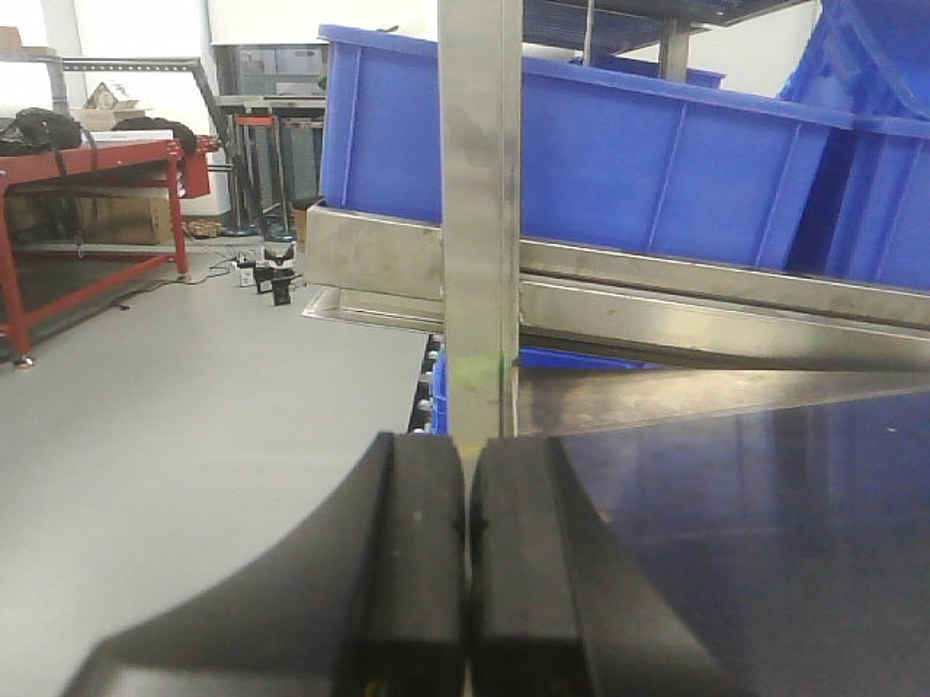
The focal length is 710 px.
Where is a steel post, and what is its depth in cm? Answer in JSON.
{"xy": [480, 218], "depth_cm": 58.3}
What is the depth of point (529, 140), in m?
0.65
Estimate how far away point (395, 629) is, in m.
0.07
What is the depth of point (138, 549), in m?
1.64
